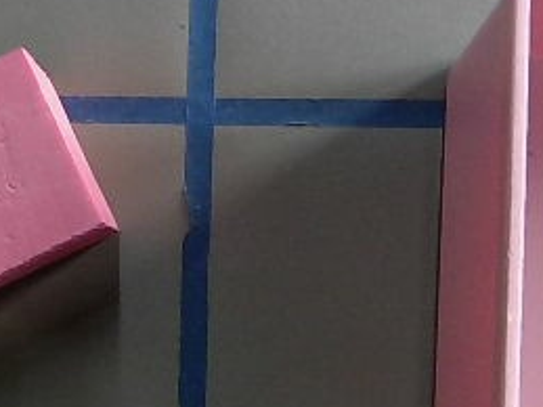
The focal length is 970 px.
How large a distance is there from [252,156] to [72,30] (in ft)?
0.267

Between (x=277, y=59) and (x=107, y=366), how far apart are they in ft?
0.420

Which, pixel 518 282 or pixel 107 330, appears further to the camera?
pixel 107 330

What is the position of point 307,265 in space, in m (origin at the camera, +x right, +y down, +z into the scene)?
(0.013, 0.022, 0.356)

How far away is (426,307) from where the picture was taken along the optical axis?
35.8 centimetres

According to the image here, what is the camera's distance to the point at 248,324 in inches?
13.90

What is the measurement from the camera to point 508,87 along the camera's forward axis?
0.266 meters

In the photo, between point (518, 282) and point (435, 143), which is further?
point (435, 143)

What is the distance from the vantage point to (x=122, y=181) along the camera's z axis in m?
0.353

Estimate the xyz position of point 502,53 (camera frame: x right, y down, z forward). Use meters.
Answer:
(0.061, -0.040, 0.277)

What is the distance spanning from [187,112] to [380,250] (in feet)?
0.282

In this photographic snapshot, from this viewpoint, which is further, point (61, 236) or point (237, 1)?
point (237, 1)

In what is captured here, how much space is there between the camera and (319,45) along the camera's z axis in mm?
361

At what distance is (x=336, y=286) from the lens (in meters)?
0.356

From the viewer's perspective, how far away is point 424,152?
36.2cm

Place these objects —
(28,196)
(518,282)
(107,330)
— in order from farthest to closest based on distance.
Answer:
(107,330) → (28,196) → (518,282)

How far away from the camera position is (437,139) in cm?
36.3

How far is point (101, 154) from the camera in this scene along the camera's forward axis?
1.158ft

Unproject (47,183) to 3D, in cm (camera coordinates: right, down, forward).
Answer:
(-6.9, -0.6, 29.3)

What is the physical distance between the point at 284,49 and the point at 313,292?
0.293 feet

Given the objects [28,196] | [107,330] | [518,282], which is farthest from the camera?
[107,330]

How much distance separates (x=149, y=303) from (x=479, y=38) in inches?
5.62

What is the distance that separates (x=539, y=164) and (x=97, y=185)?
0.156m
